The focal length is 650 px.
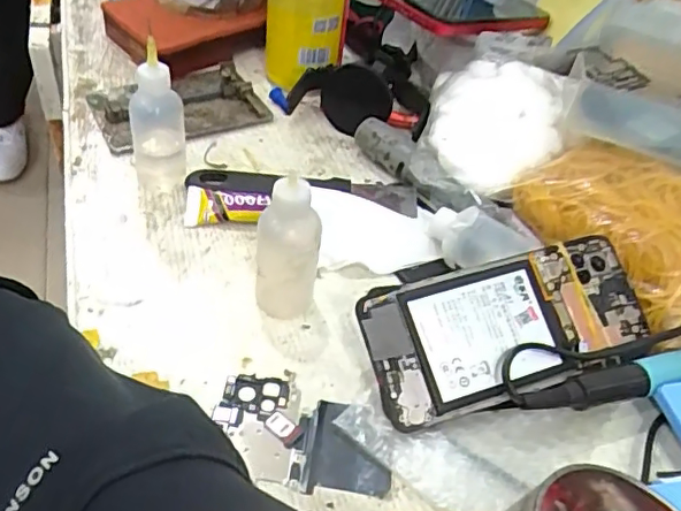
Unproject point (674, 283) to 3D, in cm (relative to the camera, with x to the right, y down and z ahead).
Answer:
(18.3, 1.5, 36.7)

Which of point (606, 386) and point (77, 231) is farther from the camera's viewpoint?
point (77, 231)

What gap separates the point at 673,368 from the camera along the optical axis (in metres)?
0.351

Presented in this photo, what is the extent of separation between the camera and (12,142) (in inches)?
63.13

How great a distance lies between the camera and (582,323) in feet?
1.170

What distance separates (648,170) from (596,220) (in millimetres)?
48

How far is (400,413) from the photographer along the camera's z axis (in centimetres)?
32.2

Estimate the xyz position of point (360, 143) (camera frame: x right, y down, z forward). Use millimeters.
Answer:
(15, -86, 498)

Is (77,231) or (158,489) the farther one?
(77,231)

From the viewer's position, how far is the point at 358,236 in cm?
42.0

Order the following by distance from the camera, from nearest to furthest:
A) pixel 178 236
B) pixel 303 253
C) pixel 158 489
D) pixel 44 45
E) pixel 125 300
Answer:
pixel 158 489
pixel 303 253
pixel 125 300
pixel 178 236
pixel 44 45

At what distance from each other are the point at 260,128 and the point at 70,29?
0.808 feet

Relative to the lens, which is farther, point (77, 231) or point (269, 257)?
point (77, 231)

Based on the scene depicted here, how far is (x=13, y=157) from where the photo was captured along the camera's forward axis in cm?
162.0

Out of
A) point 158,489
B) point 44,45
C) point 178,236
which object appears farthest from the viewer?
point 44,45

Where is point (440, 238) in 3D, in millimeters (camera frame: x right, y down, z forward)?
(62, -10, 410)

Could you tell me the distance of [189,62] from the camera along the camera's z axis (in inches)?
22.57

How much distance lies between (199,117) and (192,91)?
0.044 m

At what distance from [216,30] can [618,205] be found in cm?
37.9

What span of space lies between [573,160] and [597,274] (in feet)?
0.285

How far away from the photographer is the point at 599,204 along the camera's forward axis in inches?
15.30

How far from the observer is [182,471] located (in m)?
0.197

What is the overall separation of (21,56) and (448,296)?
124.7cm
